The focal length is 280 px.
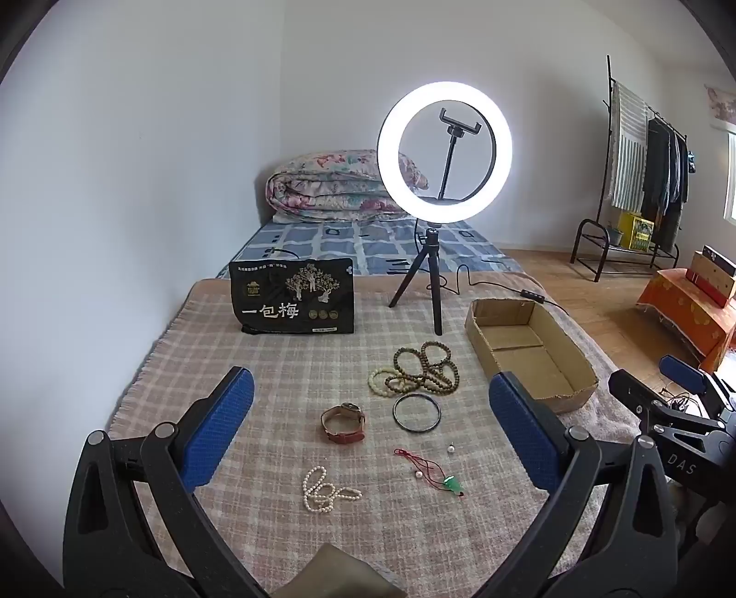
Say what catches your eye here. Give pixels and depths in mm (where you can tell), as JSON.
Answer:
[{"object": "green pendant", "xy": [452, 485], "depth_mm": 274}, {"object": "red-strap watch", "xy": [343, 422], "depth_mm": 365}, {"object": "checked cloth", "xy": [285, 377], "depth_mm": 435}, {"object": "tripod", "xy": [434, 261], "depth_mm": 543}, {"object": "dark bangle", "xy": [416, 413]}, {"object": "white pearl necklace", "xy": [324, 495]}]

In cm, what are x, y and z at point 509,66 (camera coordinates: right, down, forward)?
(95.2, -151.2, 129.5)

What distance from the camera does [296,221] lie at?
126.3 cm

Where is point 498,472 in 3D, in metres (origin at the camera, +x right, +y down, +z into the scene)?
(0.167, 0.235, 0.282)

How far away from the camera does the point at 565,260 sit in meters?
1.827

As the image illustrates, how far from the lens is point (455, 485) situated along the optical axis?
272 millimetres

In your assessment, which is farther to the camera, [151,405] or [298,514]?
[151,405]

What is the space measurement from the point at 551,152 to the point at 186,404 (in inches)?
93.20

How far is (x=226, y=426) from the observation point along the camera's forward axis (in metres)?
0.083

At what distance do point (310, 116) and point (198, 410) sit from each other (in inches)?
69.87

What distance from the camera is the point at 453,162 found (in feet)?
5.425

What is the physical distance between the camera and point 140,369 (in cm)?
40.9

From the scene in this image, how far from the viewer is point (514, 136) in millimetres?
1553

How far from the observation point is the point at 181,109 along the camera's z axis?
487 millimetres

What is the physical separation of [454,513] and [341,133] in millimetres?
1770

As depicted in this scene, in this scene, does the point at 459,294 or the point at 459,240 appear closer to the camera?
the point at 459,294

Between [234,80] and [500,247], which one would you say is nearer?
[234,80]

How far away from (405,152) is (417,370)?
1.522 meters
